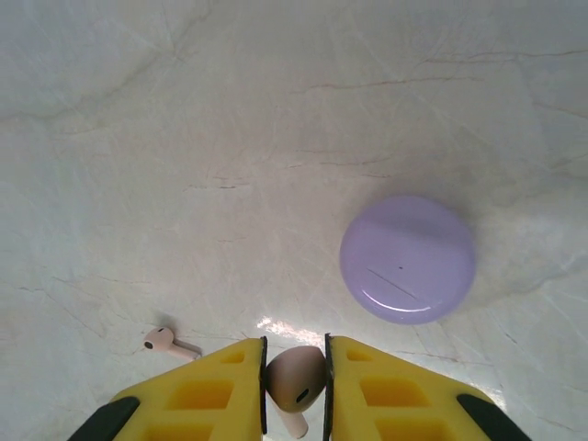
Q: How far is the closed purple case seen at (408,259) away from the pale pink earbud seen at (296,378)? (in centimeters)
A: About 6.5 cm
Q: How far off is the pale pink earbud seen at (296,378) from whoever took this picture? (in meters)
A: About 0.085 m
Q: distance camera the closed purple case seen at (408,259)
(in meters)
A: About 0.129 m
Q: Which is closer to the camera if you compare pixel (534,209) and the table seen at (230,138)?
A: Pixel (534,209)
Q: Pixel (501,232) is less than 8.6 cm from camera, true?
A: No
